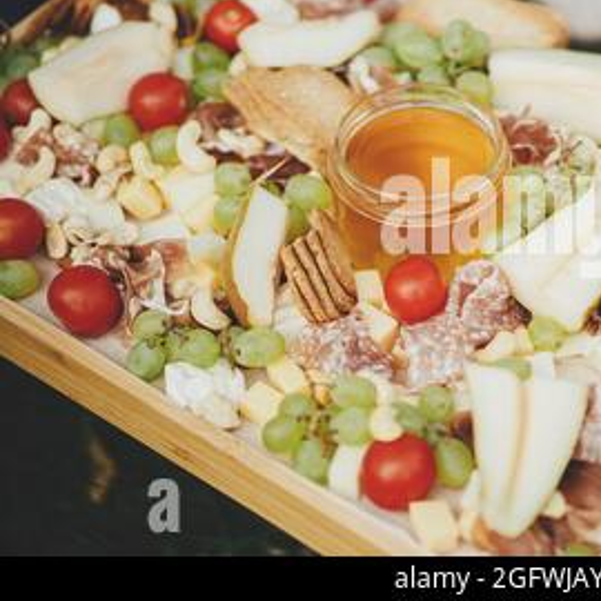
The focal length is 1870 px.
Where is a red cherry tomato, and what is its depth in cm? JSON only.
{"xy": [85, 301], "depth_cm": 65.5}
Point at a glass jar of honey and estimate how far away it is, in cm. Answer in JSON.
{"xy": [417, 176], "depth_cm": 68.0}
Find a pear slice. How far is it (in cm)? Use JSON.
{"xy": [599, 94], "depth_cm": 70.6}
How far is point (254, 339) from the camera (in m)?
0.649
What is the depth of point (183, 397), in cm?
64.3
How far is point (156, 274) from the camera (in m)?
0.670
